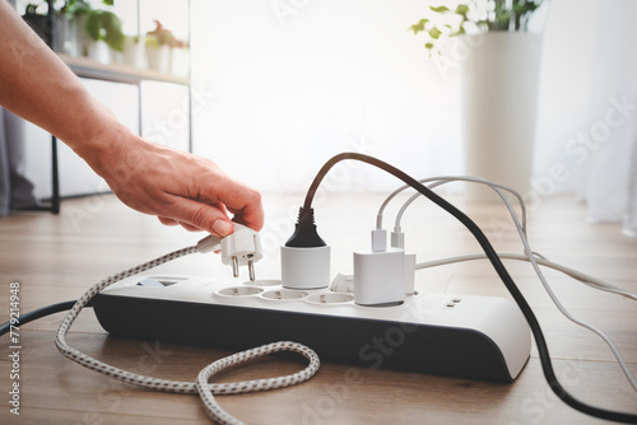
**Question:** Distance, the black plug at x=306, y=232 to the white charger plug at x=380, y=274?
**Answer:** about 3.4 inches

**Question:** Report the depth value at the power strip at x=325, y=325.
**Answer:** about 30.5 inches

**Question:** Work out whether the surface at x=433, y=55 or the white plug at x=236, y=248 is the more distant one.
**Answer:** the surface at x=433, y=55

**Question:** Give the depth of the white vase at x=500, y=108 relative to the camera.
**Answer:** about 91.7 inches

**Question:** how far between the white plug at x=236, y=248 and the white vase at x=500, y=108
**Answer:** about 63.5 inches

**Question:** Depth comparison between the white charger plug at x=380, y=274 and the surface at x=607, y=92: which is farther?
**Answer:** the surface at x=607, y=92

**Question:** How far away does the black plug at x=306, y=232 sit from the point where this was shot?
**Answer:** about 32.7 inches

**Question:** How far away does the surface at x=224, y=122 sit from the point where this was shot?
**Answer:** about 108.5 inches

